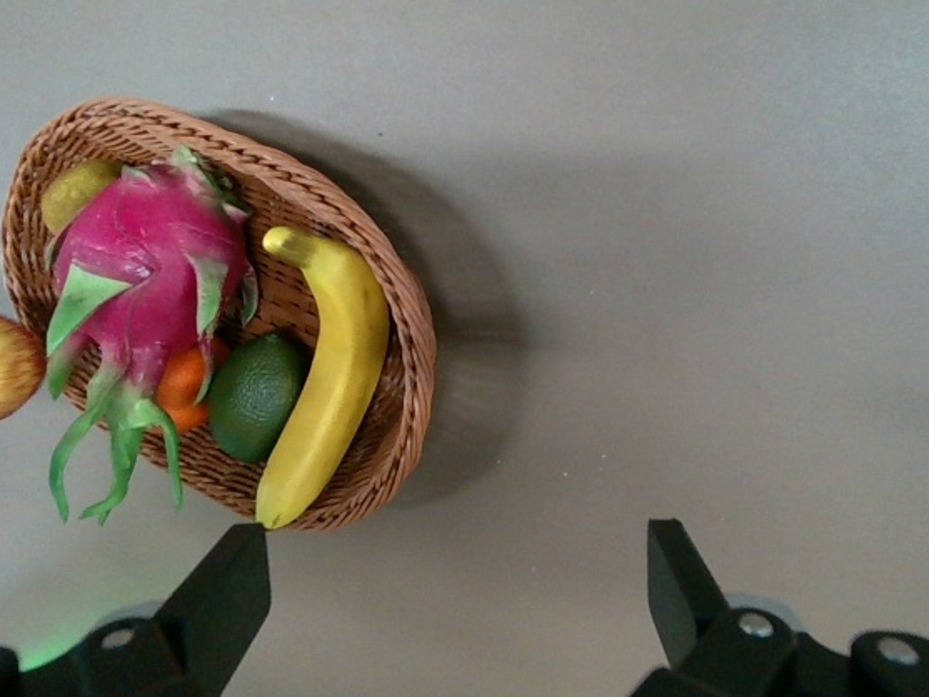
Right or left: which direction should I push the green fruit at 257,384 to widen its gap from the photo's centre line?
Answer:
left
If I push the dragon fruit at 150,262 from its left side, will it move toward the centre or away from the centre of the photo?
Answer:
toward the centre
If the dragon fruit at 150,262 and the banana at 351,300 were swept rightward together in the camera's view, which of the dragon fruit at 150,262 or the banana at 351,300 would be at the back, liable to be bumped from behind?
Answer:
the dragon fruit
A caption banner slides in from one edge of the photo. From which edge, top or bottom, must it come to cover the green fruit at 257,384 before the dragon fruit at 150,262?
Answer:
bottom
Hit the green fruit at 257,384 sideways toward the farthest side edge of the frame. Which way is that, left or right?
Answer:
right
